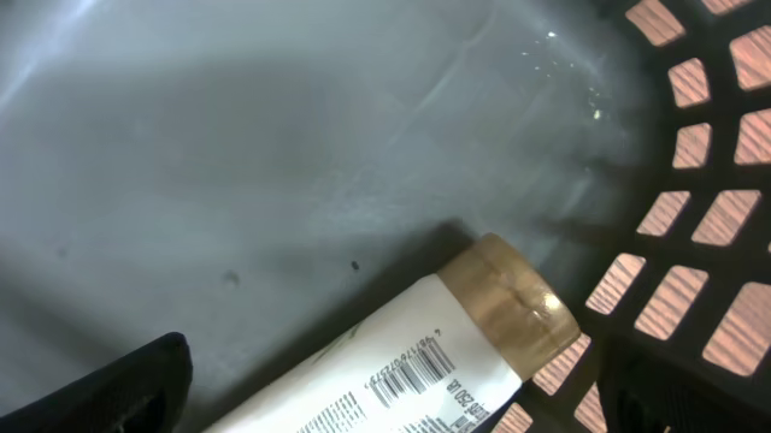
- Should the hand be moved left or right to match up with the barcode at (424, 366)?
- right
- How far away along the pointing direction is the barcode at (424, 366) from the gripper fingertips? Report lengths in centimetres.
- 1.7 centimetres
